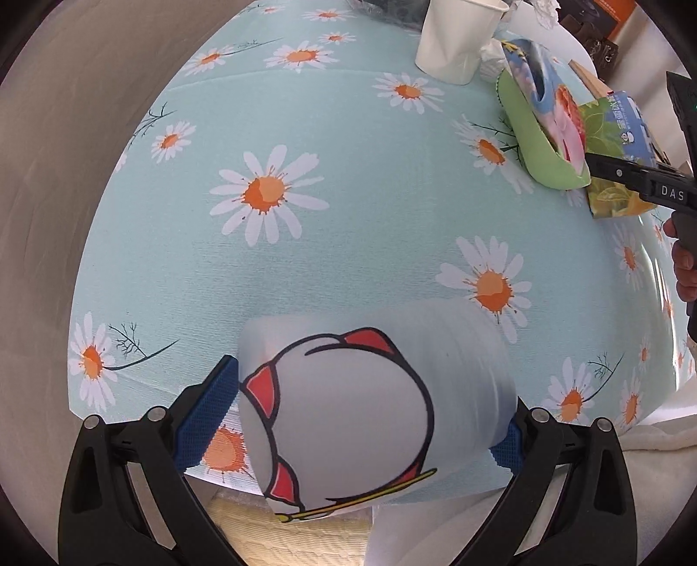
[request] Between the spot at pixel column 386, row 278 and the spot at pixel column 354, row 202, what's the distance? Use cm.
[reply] approximately 4.3 centimetres
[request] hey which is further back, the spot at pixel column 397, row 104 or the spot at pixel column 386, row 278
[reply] the spot at pixel column 397, row 104
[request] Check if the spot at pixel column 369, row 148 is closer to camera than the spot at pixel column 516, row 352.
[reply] no
